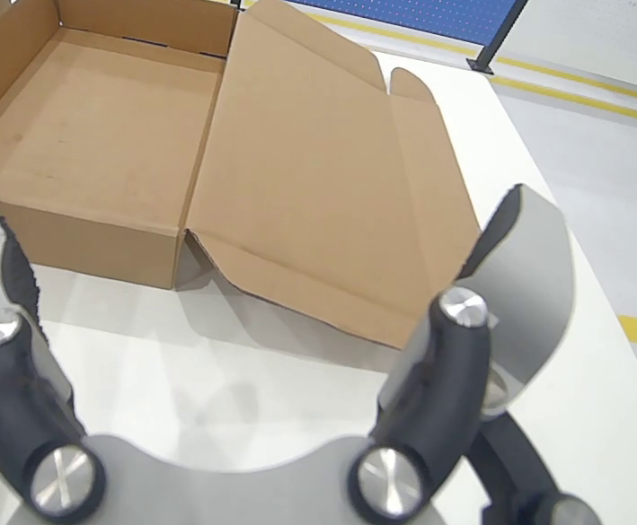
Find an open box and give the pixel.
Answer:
[92,142]

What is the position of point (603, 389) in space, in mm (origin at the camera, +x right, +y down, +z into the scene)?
(213, 94, 374)

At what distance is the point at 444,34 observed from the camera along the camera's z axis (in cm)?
237.8

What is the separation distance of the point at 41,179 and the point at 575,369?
44.7cm

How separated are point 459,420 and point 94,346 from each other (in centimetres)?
24.9

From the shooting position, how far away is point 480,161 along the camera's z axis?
501 millimetres

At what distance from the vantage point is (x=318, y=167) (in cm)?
35.7

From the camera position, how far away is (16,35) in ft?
1.113

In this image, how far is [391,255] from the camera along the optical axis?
358 mm

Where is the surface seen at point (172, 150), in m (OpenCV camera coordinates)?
(-0.130, -0.101, 0.370)

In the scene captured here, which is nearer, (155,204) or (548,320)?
(548,320)

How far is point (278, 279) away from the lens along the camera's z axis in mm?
262

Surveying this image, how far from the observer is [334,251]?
1.049ft

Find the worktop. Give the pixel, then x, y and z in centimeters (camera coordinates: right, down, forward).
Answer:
(239, 374), at (-5.1, 7.2, 28.7)

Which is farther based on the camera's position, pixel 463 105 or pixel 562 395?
pixel 463 105

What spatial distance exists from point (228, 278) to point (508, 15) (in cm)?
268.0

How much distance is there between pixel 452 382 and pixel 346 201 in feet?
0.931

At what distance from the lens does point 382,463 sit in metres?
0.066

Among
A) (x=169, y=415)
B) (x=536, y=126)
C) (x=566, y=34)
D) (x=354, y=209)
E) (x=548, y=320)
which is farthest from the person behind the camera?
(x=566, y=34)
